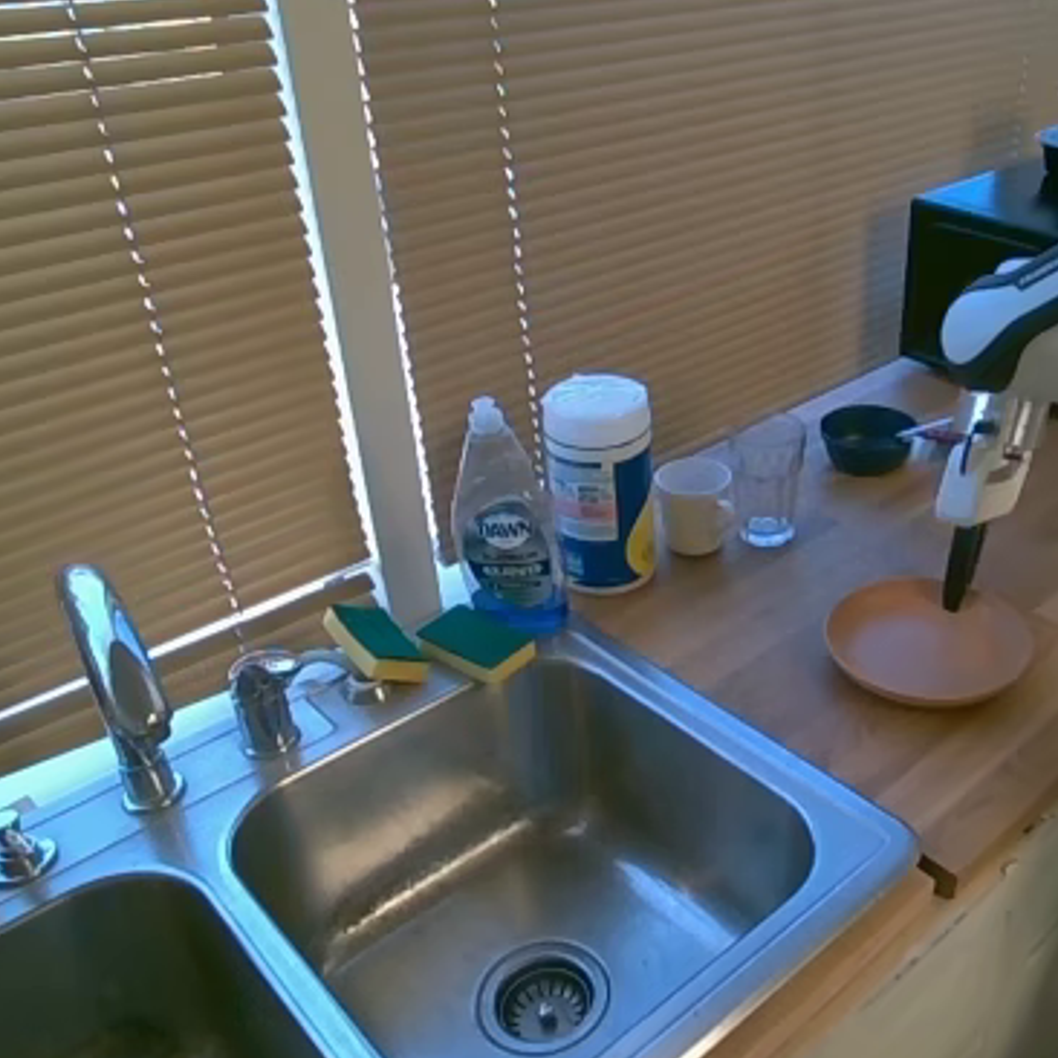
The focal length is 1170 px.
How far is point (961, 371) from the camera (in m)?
1.01
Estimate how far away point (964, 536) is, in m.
1.15
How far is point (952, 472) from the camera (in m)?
1.08
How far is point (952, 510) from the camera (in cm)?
107.7
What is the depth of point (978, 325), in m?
0.98
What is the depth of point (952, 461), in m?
1.08
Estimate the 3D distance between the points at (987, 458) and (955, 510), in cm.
5.7
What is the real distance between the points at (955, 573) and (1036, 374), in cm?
24.5
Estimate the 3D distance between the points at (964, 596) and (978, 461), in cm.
16.6
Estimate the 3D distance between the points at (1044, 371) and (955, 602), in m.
0.28
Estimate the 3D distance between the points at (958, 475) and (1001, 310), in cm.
17.1
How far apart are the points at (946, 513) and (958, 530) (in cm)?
7.7
